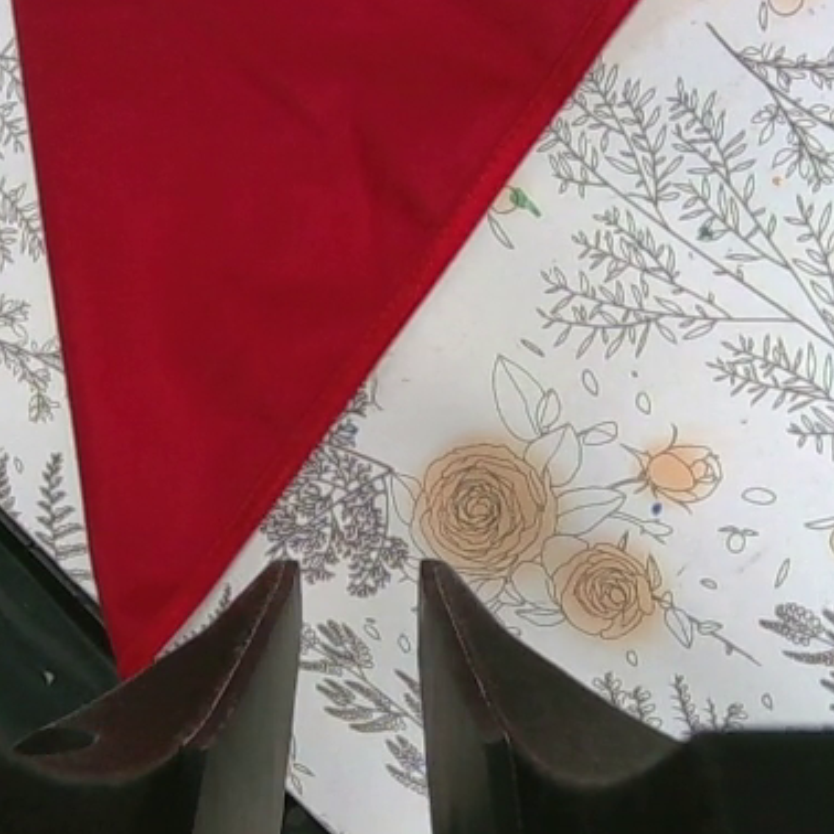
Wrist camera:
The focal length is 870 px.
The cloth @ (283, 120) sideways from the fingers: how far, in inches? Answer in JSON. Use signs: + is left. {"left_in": 0.9}
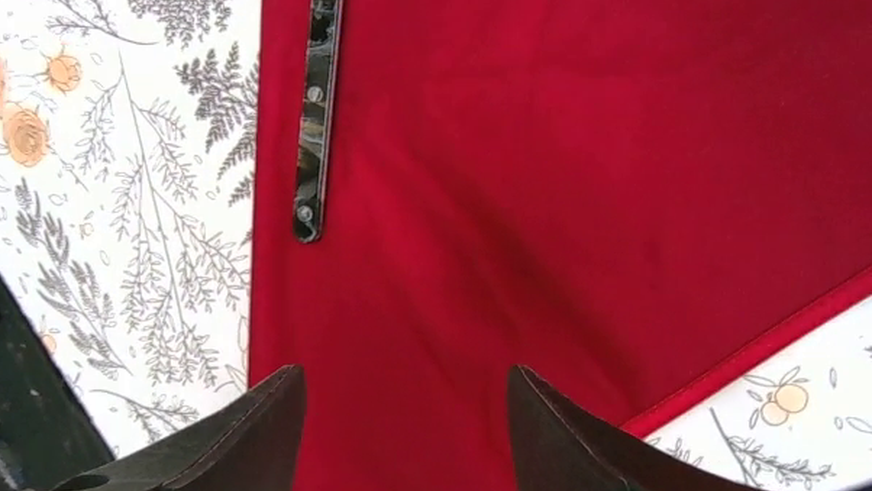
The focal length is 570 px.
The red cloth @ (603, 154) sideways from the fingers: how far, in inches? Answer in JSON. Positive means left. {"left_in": -2.7}
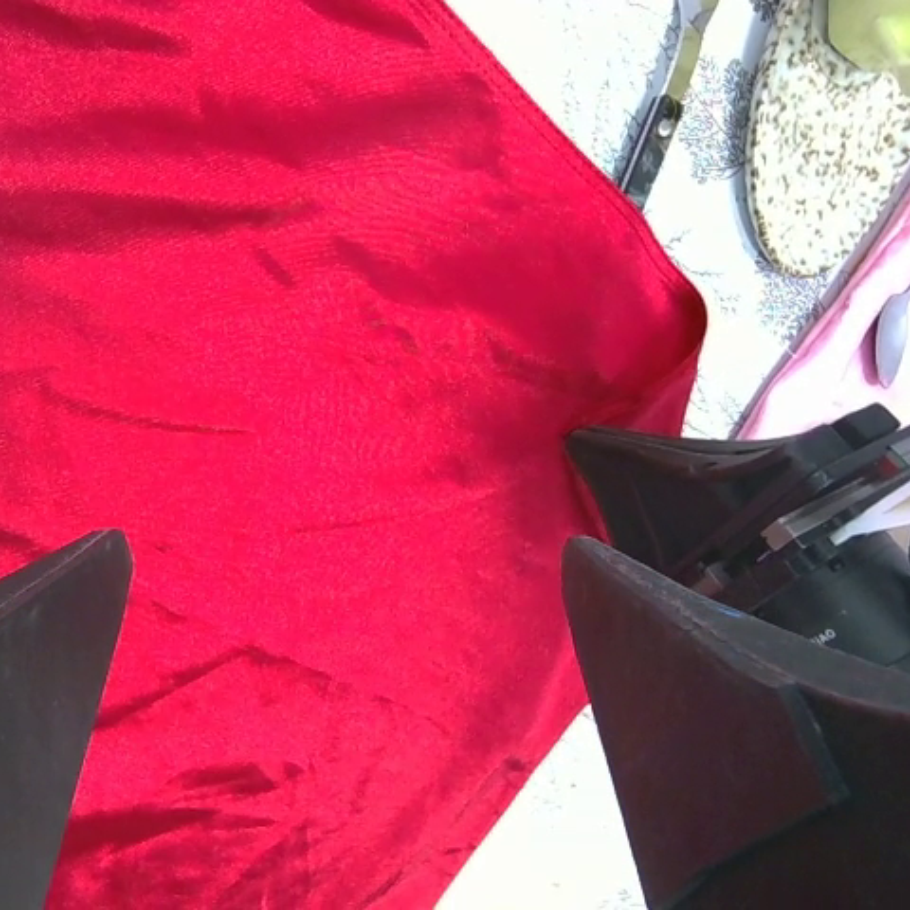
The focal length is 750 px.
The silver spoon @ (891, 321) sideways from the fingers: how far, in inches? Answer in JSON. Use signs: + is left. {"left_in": -11.5}
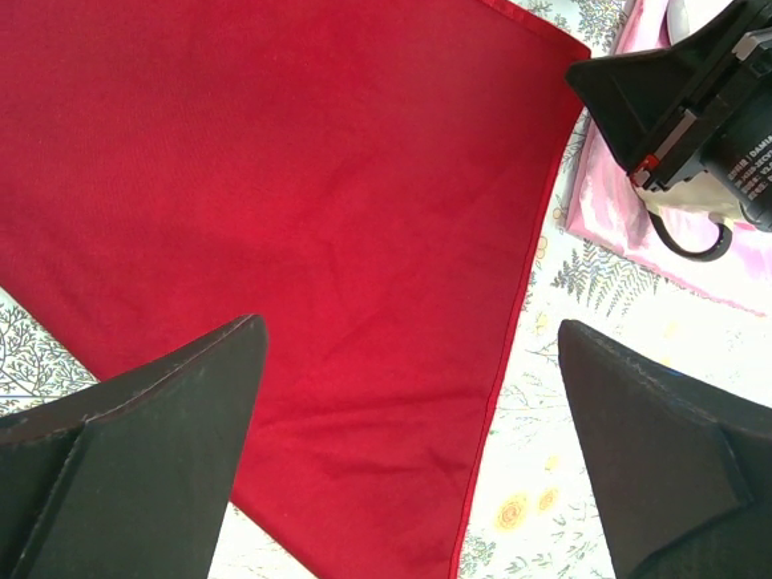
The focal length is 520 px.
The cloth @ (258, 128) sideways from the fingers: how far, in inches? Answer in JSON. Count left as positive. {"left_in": 2.8}
